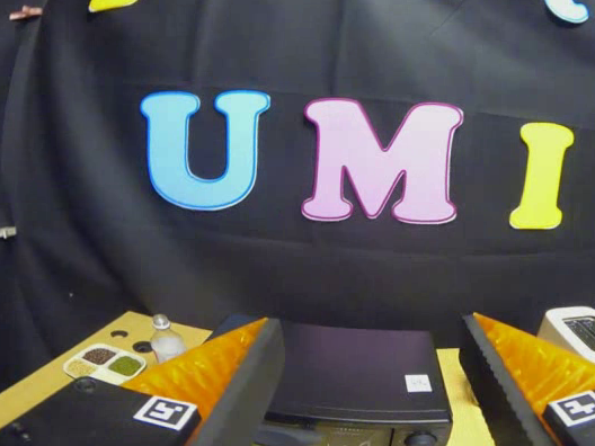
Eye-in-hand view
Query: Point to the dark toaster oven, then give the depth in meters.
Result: <357, 406>, 0.37 m
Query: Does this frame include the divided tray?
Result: yes
